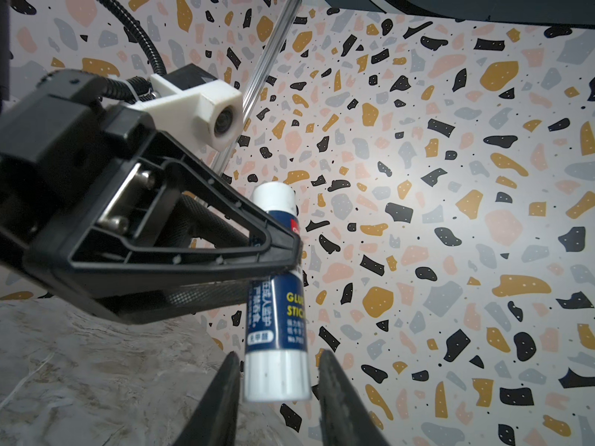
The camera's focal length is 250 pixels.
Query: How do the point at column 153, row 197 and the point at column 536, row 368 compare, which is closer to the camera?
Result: the point at column 153, row 197
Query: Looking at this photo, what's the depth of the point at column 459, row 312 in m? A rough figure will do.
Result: 0.50 m
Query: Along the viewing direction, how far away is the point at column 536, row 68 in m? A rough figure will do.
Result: 0.52 m
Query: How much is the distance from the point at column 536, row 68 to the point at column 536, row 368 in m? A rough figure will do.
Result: 0.51 m
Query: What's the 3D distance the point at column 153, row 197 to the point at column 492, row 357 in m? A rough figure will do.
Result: 0.59 m
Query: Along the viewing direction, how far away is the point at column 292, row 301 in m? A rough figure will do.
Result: 0.10 m
